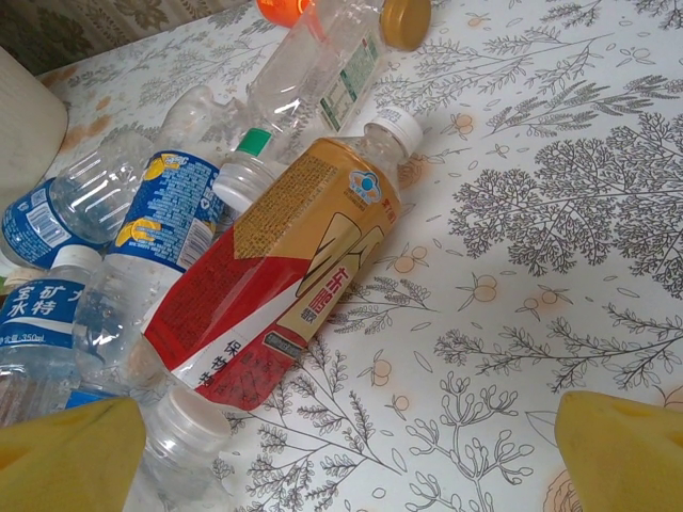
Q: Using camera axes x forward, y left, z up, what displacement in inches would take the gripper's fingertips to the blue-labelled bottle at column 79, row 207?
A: (8.1, 7.6, 2.8)
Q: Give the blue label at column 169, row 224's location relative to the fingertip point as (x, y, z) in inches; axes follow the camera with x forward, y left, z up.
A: (6.3, 4.2, 2.1)
